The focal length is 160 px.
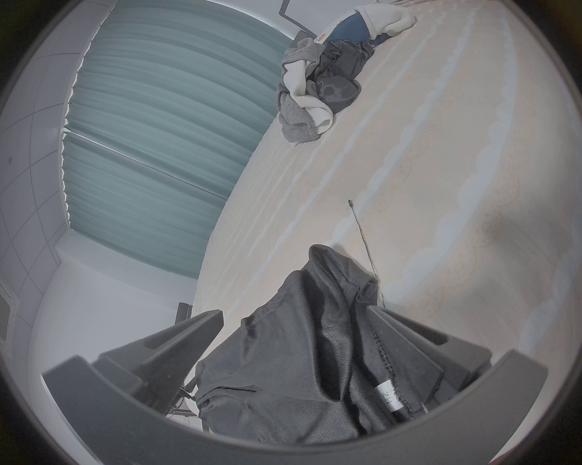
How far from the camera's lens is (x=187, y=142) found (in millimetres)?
1163

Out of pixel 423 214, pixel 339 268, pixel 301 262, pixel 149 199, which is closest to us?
pixel 423 214

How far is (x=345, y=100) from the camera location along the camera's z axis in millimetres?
208

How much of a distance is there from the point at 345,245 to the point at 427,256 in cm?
7.0

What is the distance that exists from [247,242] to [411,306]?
1.138ft

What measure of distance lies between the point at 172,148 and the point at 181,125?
23.5 centimetres

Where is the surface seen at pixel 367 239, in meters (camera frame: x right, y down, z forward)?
(0.063, 0.006, 0.121)

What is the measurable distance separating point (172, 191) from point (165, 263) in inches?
48.31

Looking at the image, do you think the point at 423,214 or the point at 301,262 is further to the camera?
the point at 301,262

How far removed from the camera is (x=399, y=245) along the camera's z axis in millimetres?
97

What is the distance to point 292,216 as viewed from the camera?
23.7cm

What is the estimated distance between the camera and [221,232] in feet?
2.765

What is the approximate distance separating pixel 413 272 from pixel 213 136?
1.634m

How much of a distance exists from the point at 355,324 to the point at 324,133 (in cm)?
29.0

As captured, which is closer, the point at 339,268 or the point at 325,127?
the point at 339,268

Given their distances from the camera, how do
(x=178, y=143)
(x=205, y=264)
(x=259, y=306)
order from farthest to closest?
1. (x=178, y=143)
2. (x=205, y=264)
3. (x=259, y=306)

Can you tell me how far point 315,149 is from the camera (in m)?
0.256

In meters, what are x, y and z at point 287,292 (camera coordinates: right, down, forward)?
(-0.003, 0.061, 0.155)

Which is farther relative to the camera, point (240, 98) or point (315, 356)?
point (240, 98)

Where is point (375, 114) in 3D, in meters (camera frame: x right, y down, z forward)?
(0.108, -0.150, 0.155)

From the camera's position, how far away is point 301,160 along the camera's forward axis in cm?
28.8

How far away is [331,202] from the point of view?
0.574 ft

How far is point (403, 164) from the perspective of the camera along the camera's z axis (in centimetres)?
11.0
